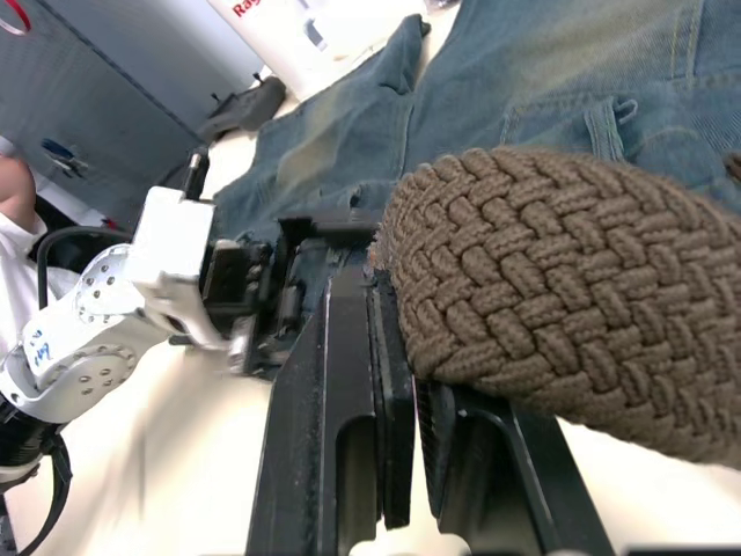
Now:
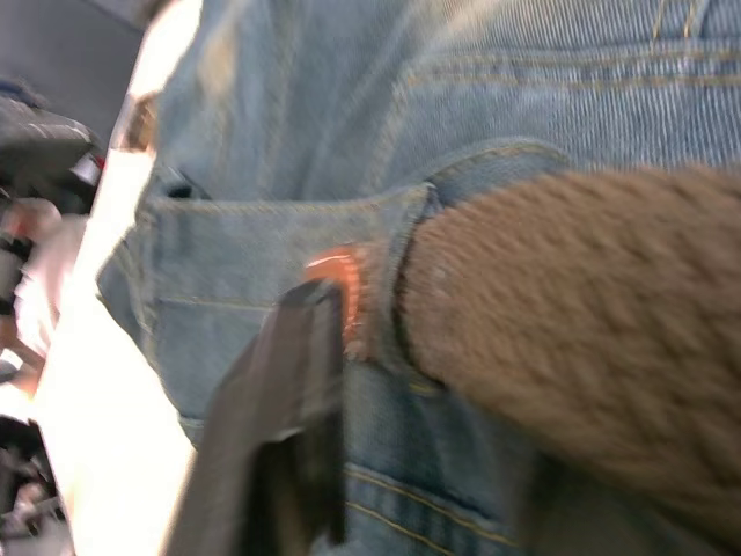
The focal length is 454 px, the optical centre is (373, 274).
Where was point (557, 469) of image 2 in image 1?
on the gripper
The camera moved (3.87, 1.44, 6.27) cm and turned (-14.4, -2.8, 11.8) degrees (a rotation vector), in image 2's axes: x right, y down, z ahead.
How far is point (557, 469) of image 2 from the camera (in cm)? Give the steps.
Same point in image 1: it moves with the camera, so can't triangulate
Depth by eye ≈ 6.3 cm
